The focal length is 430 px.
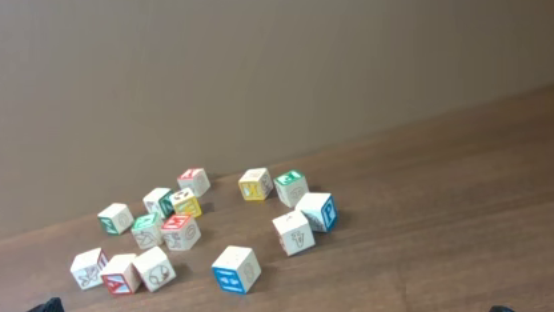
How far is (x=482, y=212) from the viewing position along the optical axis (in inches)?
15.72

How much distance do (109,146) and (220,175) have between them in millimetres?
165

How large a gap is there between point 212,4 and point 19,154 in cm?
35.8

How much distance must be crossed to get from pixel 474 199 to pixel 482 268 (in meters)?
0.099

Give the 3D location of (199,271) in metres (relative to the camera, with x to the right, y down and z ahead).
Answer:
(-0.081, 0.120, 0.446)

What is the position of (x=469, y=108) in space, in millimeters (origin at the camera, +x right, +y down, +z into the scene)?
(270, -66, 609)

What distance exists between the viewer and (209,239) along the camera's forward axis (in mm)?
494

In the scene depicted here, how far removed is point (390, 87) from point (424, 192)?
0.195 meters

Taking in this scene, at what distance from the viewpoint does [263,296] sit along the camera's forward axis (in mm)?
382

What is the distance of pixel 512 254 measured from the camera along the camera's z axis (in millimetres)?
343

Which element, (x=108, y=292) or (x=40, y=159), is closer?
(x=108, y=292)

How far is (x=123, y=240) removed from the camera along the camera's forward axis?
0.553 metres

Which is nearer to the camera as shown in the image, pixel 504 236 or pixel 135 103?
pixel 504 236

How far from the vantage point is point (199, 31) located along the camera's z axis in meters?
0.562

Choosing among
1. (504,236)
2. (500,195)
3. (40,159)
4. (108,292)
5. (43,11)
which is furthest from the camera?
(40,159)

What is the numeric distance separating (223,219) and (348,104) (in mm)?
237

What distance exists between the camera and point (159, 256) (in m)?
0.439

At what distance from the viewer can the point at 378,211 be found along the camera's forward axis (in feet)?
1.477

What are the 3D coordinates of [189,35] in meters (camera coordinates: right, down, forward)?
(-0.113, -0.156, 0.564)

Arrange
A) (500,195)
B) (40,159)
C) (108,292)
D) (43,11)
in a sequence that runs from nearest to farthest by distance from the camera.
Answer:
(500,195) → (108,292) → (43,11) → (40,159)

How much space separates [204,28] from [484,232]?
1.323 feet

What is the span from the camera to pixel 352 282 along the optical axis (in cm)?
36.7

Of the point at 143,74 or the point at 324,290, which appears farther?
the point at 143,74
